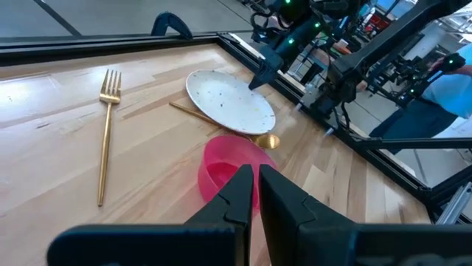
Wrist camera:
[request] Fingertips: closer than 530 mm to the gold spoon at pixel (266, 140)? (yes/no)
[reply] Yes.
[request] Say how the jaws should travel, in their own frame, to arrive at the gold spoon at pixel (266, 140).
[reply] 43 mm right, then 109 mm down, then 326 mm forward.
